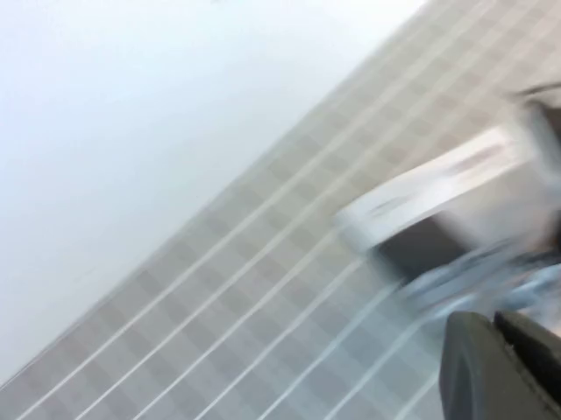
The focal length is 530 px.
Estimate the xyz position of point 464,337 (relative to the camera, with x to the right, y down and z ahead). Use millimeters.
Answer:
(34, 22, 98)

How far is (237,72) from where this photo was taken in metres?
0.529

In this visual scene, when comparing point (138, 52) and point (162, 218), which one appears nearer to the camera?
point (138, 52)

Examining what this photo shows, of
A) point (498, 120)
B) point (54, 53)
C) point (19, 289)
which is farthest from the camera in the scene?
point (498, 120)

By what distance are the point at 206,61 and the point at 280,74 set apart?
0.111 metres

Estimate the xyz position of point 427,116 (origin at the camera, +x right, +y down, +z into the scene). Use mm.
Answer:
(181, -122, 643)

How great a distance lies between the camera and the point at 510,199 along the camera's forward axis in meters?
0.550

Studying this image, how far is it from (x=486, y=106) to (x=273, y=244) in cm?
30.7

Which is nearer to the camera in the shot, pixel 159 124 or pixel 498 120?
pixel 159 124

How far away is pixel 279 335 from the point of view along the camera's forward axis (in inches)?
20.16

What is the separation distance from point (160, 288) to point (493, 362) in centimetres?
51.5

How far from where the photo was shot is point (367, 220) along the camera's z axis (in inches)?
22.58

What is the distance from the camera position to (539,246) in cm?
51.3

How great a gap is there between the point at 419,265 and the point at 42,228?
352 mm

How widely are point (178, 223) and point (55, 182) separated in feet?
0.553

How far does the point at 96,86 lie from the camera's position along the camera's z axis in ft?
1.390

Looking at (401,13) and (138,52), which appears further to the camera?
(401,13)

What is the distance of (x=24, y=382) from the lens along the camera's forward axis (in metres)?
0.540

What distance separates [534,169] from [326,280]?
0.832 feet

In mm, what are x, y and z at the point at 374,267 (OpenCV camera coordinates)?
(99, 51, 537)

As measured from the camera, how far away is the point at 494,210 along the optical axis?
1.789ft

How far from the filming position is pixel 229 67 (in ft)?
1.694

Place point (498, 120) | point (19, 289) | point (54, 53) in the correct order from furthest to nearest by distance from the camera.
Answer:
point (498, 120) > point (19, 289) > point (54, 53)
